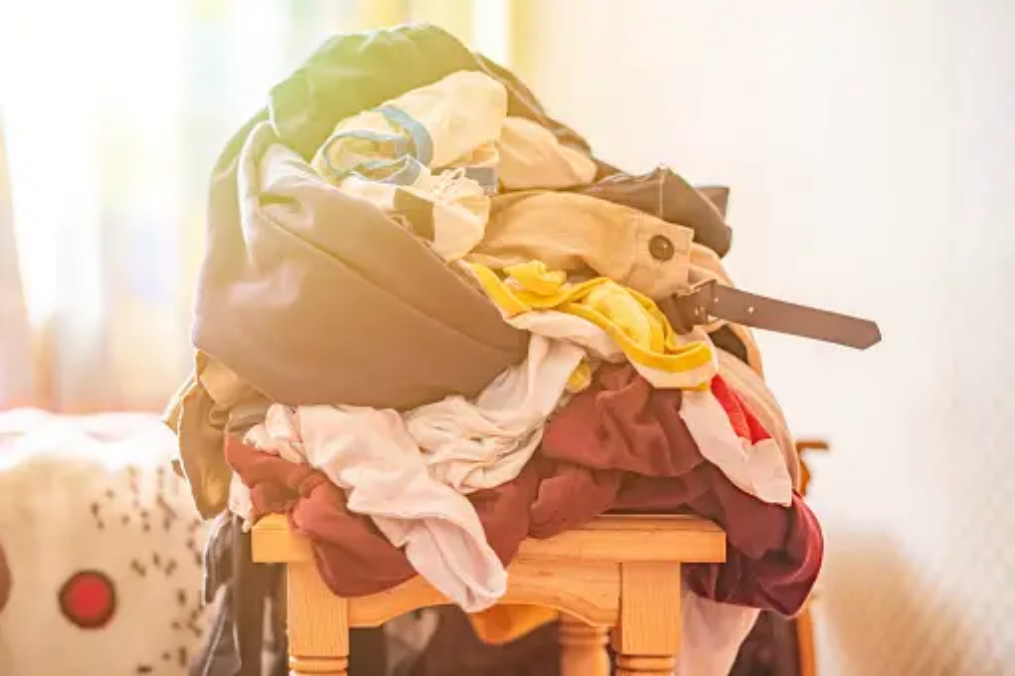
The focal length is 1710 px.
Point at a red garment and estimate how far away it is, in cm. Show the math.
Pixel: (573, 491)
Endpoints: (256, 497), (812, 515)
Size in pixels = √((812 − 256)² + (515 − 497)²) = 556 px
True size ≈ 39.7 cm
Depth = focal length × true size / size in pixels = 1710 × 39.7 / 556 = 122.1 cm
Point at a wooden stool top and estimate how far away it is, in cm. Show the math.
Pixel: (535, 563)
Endpoints: (256, 559), (722, 555)
Size in pixels = √((722 − 256)² + (559 − 555)²) = 466 px
True size ≈ 33.8 cm
Depth = focal length × true size / size in pixels = 1710 × 33.8 / 466 = 124.0 cm
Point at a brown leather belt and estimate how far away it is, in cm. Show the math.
Pixel: (766, 316)
Endpoints: (663, 302), (880, 334)
Size in pixels = √((880 − 663)² + (334 − 302)²) = 219 px
True size ≈ 16.5 cm
Depth = focal length × true size / size in pixels = 1710 × 16.5 / 219 = 128.8 cm
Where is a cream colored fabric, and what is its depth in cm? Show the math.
Pixel: (391, 493)
Endpoints: (274, 405), (505, 591)
Size in pixels = √((505 − 274)² + (591 − 405)²) = 297 px
True size ≈ 20.6 cm
Depth = focal length × true size / size in pixels = 1710 × 20.6 / 297 = 118.6 cm
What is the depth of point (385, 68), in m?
1.395
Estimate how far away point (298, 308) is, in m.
1.210
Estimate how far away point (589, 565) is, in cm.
125.0
